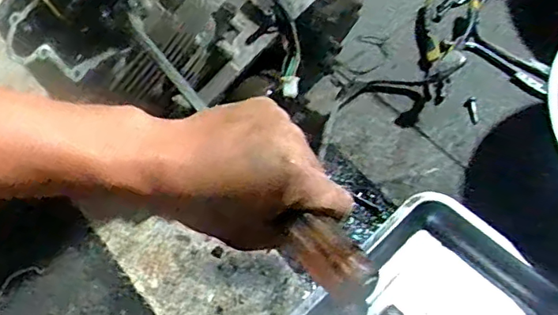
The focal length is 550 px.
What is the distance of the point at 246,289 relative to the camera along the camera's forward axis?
2.038 ft

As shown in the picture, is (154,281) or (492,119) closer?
(154,281)

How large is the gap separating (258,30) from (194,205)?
0.755 ft

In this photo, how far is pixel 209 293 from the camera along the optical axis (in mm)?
619

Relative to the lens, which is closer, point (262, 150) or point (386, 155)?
point (262, 150)

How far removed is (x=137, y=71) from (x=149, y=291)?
26.9 cm

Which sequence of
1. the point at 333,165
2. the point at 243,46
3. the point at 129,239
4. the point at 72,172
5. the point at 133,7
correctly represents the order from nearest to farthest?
the point at 72,172, the point at 133,7, the point at 243,46, the point at 129,239, the point at 333,165

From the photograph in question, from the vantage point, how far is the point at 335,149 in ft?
2.423

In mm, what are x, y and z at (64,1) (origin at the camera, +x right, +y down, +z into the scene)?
(-185, -134, 471)

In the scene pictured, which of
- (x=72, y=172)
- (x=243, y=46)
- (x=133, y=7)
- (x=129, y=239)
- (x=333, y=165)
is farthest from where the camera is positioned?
(x=333, y=165)

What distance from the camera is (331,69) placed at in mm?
736

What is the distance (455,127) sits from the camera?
2.482 ft

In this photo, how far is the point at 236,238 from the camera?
645 mm

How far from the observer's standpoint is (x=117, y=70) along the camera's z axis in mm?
462

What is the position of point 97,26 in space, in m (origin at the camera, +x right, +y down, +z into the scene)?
(-0.151, -0.109, 0.455)

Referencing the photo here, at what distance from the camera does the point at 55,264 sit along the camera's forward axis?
63.5 cm

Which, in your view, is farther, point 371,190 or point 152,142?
point 371,190

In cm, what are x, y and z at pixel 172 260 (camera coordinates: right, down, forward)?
(-12.4, 12.1, 64.2)

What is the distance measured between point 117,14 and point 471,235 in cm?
44.5

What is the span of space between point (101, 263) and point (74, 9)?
0.306 m

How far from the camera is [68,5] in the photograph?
18.40 inches

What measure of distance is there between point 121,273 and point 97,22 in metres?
0.305

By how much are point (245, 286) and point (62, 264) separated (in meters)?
0.214
